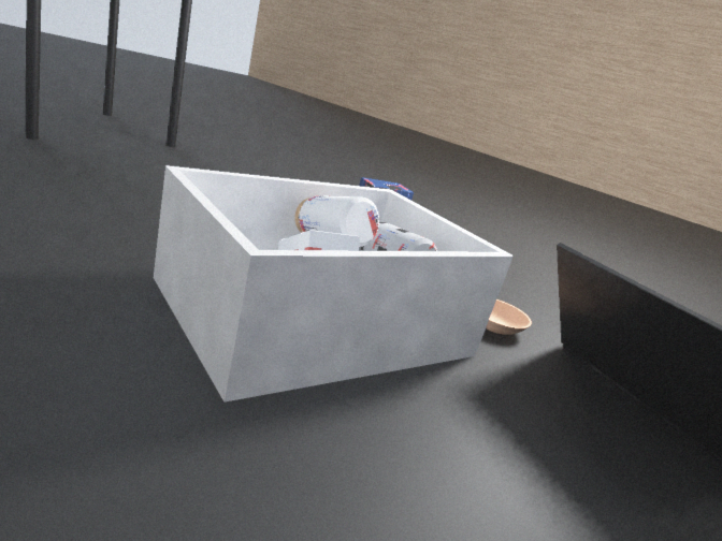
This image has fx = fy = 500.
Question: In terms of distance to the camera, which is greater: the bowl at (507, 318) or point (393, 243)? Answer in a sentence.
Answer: Of the bowl at (507, 318) and point (393, 243), the more remote from the camera is the bowl at (507, 318).

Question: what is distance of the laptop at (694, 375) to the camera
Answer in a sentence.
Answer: Seen from the camera, the laptop at (694, 375) lies at a depth of 63.4 cm.

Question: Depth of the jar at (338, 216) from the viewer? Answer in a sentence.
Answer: Along the camera's viewing axis, the jar at (338, 216) is 69.2 cm out.

